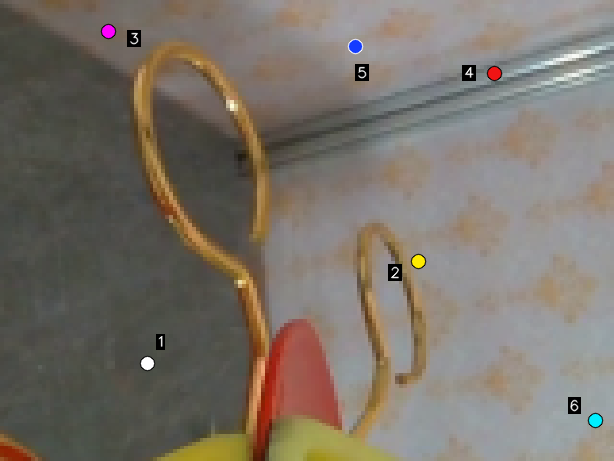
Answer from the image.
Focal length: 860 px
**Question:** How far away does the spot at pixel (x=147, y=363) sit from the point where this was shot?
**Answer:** 66.6 cm

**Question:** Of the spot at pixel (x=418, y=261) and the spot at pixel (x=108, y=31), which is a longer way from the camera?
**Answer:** the spot at pixel (x=418, y=261)

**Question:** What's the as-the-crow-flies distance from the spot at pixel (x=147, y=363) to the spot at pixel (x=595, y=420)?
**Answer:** 38.0 cm

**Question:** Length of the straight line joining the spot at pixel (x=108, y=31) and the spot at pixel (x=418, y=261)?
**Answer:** 37.0 cm

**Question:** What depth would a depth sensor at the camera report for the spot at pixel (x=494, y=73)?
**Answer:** 81.6 cm

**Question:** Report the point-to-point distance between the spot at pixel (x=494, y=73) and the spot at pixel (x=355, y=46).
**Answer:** 15.0 cm

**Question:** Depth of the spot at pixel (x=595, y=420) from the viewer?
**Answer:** 75.4 cm

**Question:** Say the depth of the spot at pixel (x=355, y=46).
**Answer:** 75.3 cm

